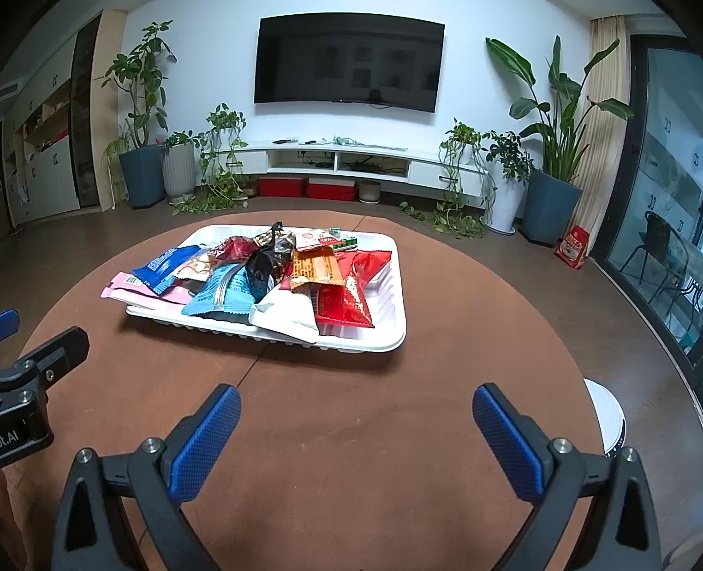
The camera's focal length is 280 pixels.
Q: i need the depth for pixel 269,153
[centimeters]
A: 188.0 centimeters
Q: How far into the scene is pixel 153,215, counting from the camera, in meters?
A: 1.791 meters
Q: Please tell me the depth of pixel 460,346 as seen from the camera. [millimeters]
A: 251 millimeters
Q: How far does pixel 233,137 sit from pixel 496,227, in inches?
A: 87.7 inches
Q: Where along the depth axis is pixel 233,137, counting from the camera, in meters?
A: 1.809 meters
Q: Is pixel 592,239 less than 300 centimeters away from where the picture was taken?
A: yes
